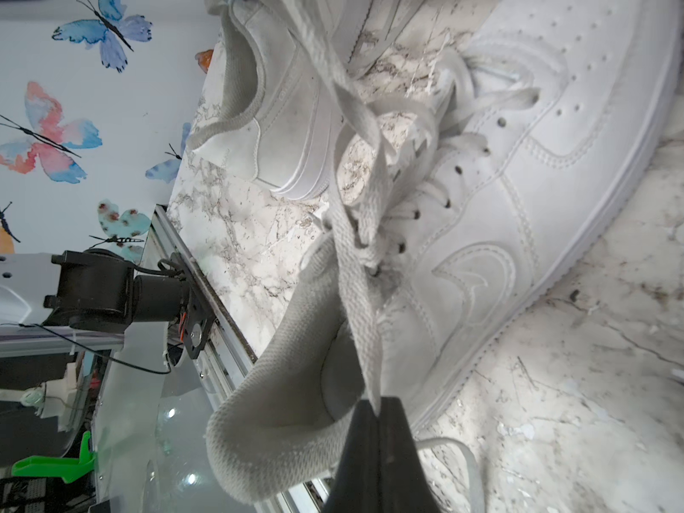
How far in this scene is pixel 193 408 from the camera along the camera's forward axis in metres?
0.413

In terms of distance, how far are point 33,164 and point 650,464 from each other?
0.829 meters

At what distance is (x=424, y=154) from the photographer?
108 millimetres

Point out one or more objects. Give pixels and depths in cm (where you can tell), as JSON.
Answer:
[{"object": "white sneaker", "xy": [535, 200], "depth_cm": 11.0}, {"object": "lace", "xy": [356, 284]}]

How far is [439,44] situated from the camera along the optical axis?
0.215 m

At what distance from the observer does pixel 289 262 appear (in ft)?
1.027

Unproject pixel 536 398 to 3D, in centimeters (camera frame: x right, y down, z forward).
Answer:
(10.4, 7.1, 14.4)

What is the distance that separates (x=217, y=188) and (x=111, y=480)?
1.986 feet

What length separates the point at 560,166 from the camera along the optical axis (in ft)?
0.353

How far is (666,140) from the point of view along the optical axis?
0.391ft

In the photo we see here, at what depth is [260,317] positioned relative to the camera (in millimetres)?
339

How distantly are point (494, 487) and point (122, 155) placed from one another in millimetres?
760

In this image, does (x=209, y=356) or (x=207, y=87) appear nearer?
(x=209, y=356)

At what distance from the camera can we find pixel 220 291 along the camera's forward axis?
0.418 metres

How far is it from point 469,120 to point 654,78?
0.074 meters

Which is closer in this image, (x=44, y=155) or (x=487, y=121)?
(x=487, y=121)

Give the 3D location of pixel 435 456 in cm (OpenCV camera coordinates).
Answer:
(6.0, 11.9, 17.8)

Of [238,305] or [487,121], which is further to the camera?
[238,305]
